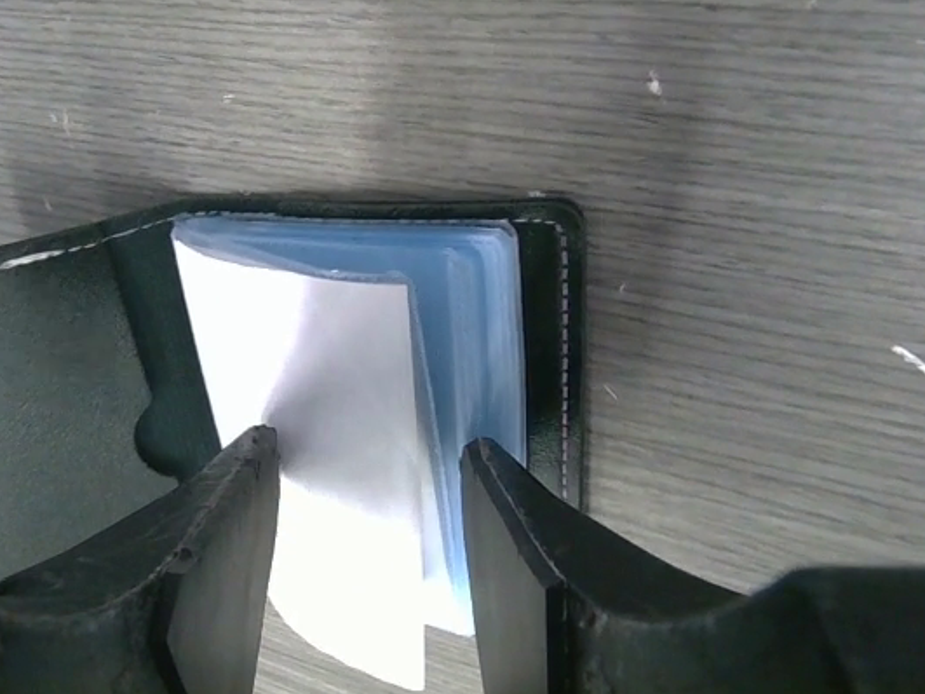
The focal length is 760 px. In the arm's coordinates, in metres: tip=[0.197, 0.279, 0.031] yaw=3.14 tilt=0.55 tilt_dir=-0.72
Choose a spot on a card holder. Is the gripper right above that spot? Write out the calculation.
Card holder: pixel (2, 360)
Going straight down, the gripper lands at: (368, 447)
Error right in the image ≈ -0.067 m
Error up in the image ≈ 0.016 m
Image right, in the arm's axes = (cos(yaw), sin(yaw)) = (cos(3.14), sin(3.14)) = (-1.000, 0.002)
Image up, in the arm's axes = (-sin(yaw), cos(yaw)) = (-0.002, -1.000)
Move = error right × image right + error up × image up = -0.067 × (-1.000, 0.002) + 0.016 × (-0.002, -1.000) = (0.067, -0.016) m
Goal = tip + move = (0.197, 0.279) + (0.067, -0.016) = (0.264, 0.263) m
Distance to move = √(0.067² + (-0.016)²) = 0.069 m
Lined up (within 0.02 m)? 0.069 ≥ 0.02, so no
